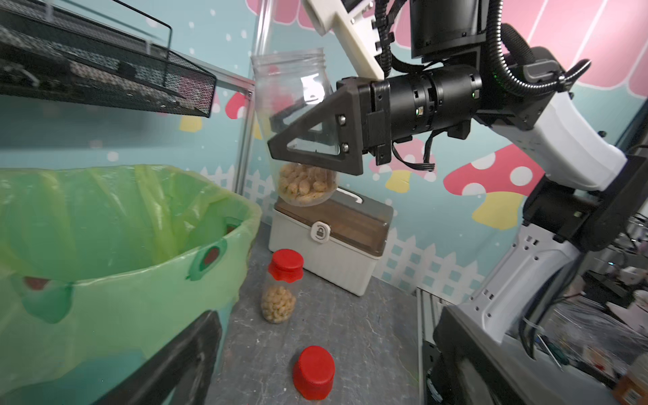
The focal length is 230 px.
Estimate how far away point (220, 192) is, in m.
0.33
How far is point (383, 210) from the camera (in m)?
0.64
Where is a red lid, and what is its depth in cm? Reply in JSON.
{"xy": [314, 372], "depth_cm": 36.9}
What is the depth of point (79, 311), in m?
0.14
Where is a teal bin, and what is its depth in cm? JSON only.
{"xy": [105, 315], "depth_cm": 15.3}
